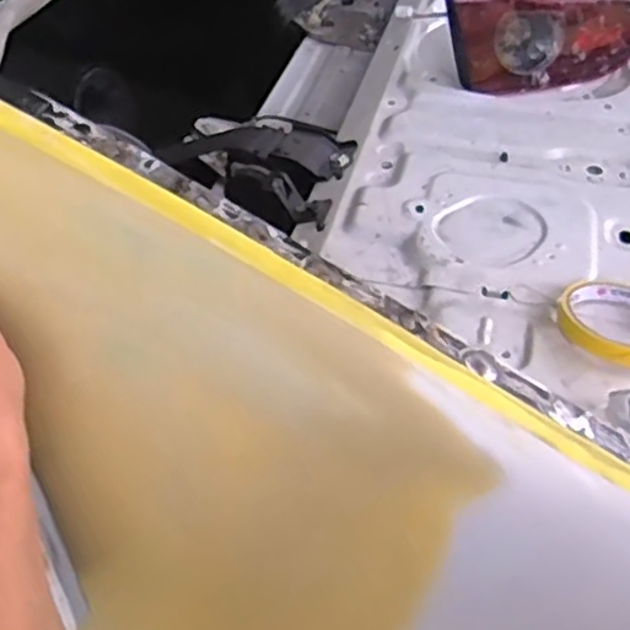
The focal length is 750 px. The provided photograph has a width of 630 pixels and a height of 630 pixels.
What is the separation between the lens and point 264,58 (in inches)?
61.25

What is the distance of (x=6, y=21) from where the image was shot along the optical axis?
0.46 meters

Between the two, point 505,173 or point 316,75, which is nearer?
point 505,173

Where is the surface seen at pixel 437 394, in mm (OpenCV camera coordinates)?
(65, 42, 407)

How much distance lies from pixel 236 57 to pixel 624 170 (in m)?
1.06

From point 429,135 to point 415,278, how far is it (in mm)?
208

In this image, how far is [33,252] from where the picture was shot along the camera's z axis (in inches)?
15.67

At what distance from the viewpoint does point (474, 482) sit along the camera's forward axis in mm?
413

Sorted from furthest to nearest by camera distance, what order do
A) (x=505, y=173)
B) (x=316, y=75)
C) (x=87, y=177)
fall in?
(x=316, y=75)
(x=505, y=173)
(x=87, y=177)

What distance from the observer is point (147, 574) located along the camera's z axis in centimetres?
43.0

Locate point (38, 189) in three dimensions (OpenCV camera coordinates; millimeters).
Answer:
(-150, -68, 396)

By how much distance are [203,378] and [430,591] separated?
6.64 inches

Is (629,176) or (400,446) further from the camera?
(629,176)

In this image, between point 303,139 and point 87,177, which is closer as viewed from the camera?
point 87,177

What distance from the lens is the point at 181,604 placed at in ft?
1.42

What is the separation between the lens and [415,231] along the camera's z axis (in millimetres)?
635

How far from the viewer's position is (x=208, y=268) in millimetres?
401

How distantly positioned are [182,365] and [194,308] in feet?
0.11

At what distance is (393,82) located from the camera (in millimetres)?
822

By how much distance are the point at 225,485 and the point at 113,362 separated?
0.306 ft

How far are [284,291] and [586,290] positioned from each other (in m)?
0.28

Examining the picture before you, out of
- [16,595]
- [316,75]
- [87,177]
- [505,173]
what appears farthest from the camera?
[316,75]

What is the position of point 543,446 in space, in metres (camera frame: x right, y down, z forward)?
(0.120, 0.069, 0.409)
